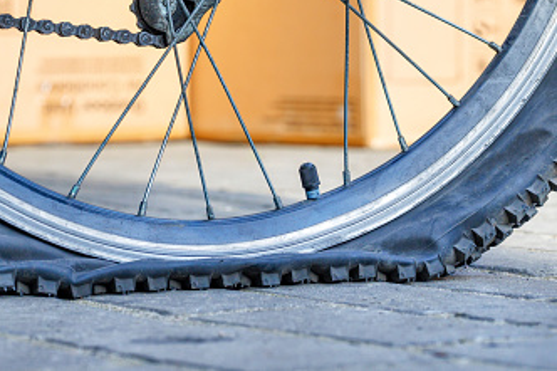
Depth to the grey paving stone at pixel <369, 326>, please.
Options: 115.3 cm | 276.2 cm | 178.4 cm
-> 115.3 cm
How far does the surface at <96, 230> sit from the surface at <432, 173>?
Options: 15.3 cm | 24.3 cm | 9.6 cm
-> 24.3 cm
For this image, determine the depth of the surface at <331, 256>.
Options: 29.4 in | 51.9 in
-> 51.9 in
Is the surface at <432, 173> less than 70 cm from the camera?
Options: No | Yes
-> No
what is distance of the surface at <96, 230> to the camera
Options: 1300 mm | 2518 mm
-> 1300 mm
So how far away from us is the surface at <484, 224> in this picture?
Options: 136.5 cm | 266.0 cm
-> 136.5 cm
